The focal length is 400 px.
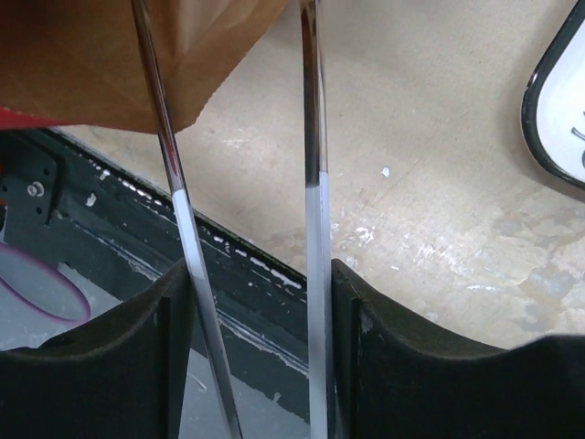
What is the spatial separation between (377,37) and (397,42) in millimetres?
12

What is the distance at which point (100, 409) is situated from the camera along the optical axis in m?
0.059

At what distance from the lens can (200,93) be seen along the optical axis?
0.160m

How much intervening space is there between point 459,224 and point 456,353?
0.208 metres

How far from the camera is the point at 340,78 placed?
0.809 ft

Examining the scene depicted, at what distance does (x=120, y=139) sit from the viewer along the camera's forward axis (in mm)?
303

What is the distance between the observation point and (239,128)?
0.274 m

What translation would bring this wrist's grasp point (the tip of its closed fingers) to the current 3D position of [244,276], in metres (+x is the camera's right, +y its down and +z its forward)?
(-0.026, 0.027, 0.159)

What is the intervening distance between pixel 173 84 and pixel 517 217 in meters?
0.211

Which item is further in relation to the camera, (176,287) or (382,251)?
(382,251)

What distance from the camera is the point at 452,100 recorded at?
0.235 meters

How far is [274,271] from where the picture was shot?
301 millimetres

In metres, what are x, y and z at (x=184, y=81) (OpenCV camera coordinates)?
(-0.043, -0.055, 0.154)

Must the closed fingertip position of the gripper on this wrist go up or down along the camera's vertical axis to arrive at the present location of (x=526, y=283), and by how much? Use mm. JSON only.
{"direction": "down", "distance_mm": 23}

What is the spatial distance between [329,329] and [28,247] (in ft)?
1.146

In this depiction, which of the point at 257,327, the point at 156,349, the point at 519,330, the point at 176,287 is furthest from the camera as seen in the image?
the point at 257,327

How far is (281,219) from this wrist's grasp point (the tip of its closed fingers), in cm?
14.0

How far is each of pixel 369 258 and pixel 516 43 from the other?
0.495 ft

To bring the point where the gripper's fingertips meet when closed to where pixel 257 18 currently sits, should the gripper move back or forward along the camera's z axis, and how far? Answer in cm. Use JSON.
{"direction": "forward", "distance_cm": 2.5}

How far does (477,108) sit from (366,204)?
0.281 feet

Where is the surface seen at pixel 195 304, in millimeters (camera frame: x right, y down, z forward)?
(-33, 29, 132)

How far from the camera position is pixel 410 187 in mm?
257

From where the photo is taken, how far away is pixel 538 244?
0.247 meters

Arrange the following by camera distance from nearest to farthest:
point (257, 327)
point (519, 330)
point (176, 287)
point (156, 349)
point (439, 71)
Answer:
point (156, 349)
point (176, 287)
point (439, 71)
point (519, 330)
point (257, 327)

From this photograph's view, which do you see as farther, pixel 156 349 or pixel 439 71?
pixel 439 71

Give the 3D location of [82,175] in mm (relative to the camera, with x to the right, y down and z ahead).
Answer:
(-176, -37, 318)

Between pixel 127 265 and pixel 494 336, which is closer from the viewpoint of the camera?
pixel 494 336
